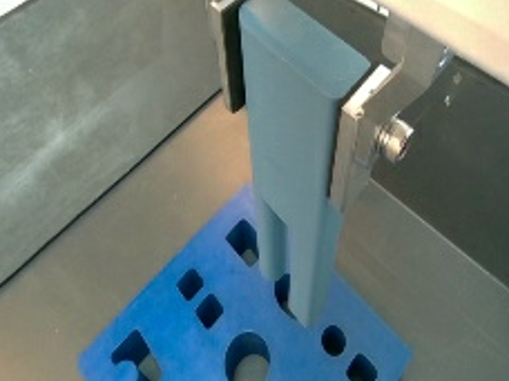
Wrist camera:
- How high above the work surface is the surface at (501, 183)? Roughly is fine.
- 9 centimetres
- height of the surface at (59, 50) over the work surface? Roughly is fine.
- 11 centimetres
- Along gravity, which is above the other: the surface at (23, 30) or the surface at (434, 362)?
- the surface at (23, 30)
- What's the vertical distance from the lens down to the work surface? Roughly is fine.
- 37 centimetres
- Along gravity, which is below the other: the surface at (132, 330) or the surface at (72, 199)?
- the surface at (72, 199)
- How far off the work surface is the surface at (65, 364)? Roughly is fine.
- 0 centimetres
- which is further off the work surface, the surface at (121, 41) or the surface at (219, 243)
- the surface at (121, 41)
